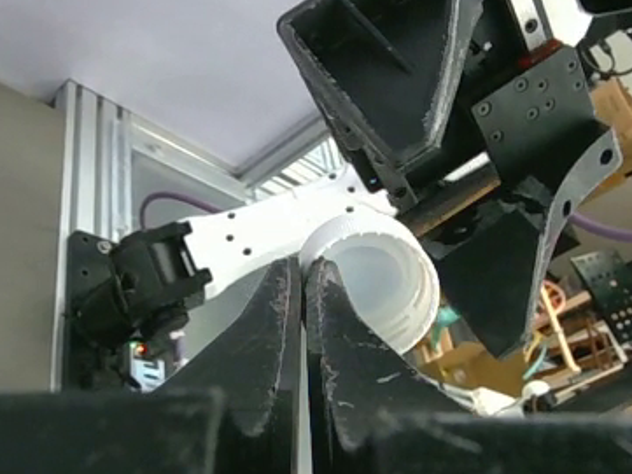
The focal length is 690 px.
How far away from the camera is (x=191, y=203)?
0.877 meters

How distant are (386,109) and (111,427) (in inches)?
6.60

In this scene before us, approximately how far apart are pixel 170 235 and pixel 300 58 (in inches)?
15.18

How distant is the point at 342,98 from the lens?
0.201m

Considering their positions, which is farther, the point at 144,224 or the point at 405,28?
the point at 144,224

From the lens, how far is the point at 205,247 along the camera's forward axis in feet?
1.930

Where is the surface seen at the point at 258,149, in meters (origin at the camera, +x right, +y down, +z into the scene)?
(-0.083, -0.125, 0.969)

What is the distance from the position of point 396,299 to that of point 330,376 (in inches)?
2.49

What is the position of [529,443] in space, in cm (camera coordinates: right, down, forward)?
(1.1, 1.1, 3.6)

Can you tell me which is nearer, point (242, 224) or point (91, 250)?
point (242, 224)

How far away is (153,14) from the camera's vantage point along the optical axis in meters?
0.737

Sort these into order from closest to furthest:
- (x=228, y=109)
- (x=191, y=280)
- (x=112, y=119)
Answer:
(x=191, y=280)
(x=112, y=119)
(x=228, y=109)

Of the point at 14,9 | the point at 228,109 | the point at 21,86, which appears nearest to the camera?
the point at 14,9

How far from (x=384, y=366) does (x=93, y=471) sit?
61mm

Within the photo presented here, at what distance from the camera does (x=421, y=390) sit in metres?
0.082

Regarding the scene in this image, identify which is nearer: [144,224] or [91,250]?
[91,250]

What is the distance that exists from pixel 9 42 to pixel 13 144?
11.9 cm

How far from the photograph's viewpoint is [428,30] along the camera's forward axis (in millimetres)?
211

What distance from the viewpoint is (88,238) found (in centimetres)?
70.8

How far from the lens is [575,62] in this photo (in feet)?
0.896

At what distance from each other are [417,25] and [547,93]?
8.7 centimetres

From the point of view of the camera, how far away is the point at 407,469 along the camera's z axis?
3.6 centimetres

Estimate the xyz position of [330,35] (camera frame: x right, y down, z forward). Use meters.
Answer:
(0.005, -0.069, 0.230)
